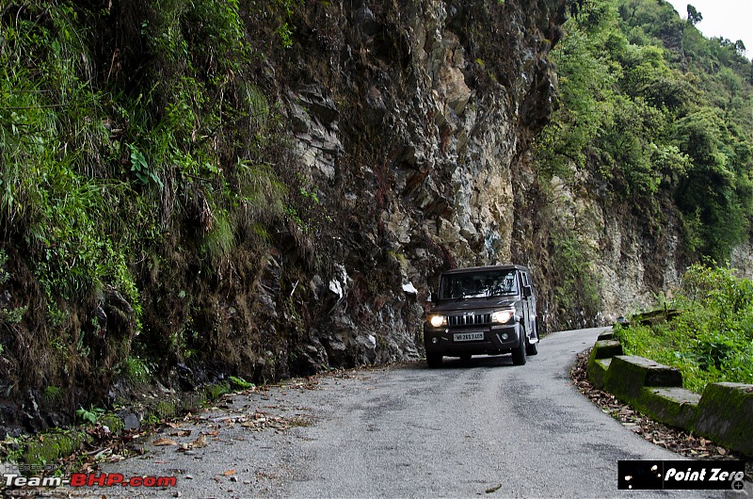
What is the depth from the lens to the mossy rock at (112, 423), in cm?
556.6
